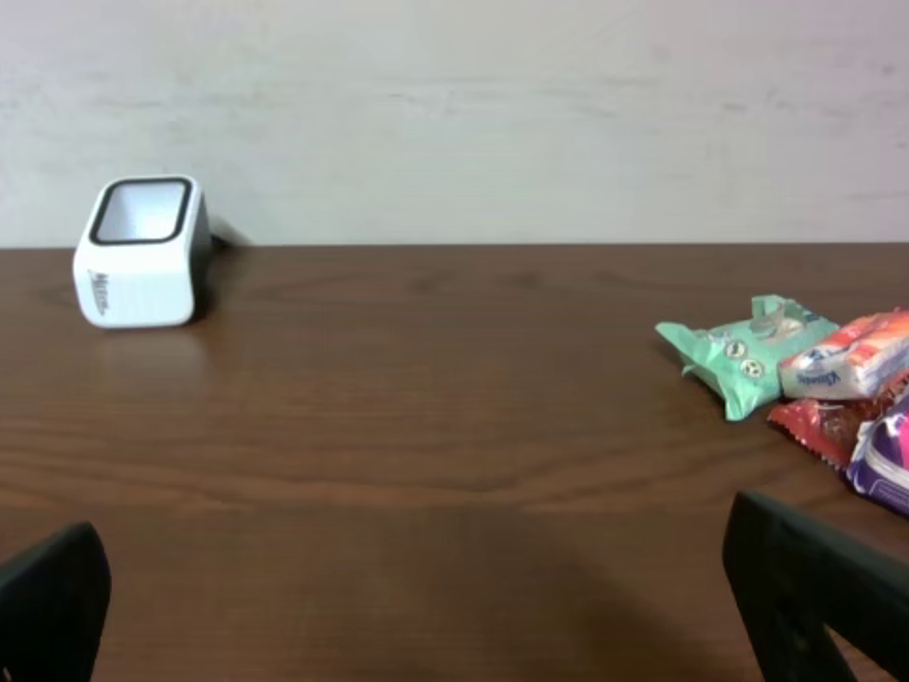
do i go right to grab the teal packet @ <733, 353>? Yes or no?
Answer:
yes
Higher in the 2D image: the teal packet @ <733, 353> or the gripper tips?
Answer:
the teal packet @ <733, 353>
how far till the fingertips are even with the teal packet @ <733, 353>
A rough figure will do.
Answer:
~27 cm
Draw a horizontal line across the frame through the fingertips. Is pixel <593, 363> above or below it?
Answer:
above
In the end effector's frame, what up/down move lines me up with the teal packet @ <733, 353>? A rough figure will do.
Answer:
down by 10 cm
